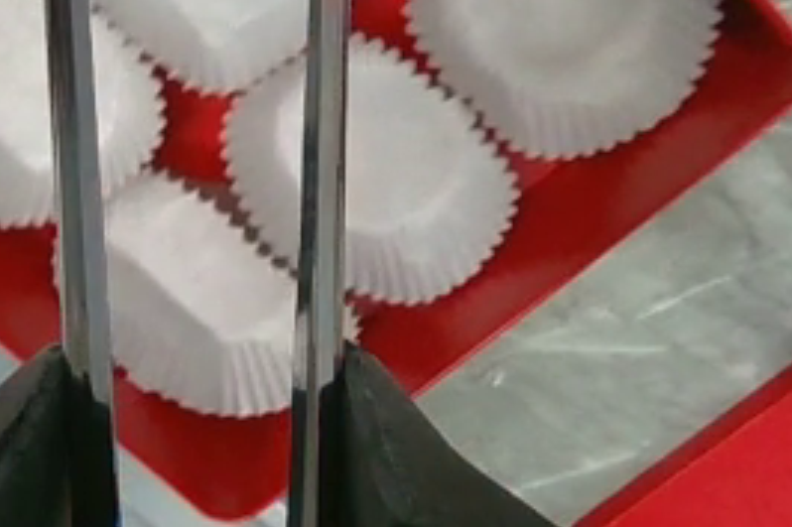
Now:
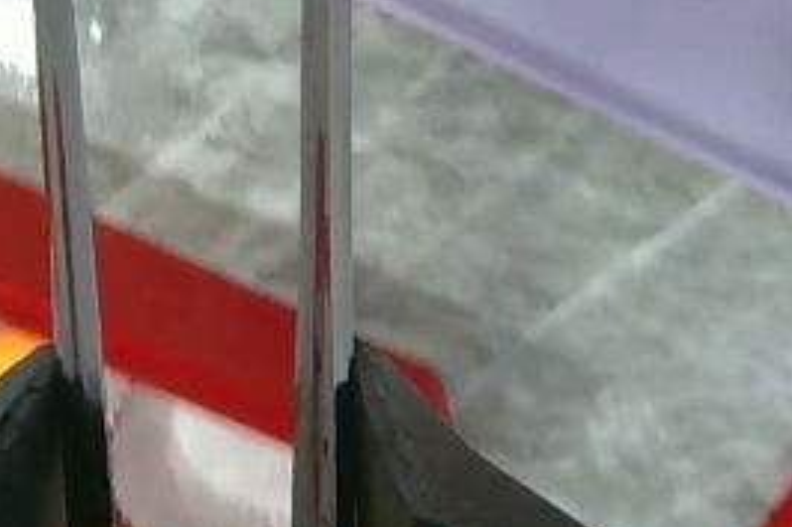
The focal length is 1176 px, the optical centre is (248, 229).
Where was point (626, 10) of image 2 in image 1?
out of view
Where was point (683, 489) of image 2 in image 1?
out of view
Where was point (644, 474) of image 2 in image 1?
out of view
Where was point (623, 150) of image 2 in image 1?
out of view
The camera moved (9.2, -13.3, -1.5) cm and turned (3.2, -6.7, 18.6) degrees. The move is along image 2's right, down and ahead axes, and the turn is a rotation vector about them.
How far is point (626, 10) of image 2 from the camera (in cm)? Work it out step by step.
In image 1: out of view, so can't triangulate
Estimated depth ≈ 27.9 cm
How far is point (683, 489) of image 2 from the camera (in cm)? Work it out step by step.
In image 1: out of view, so can't triangulate
Estimated depth ≈ 33.5 cm
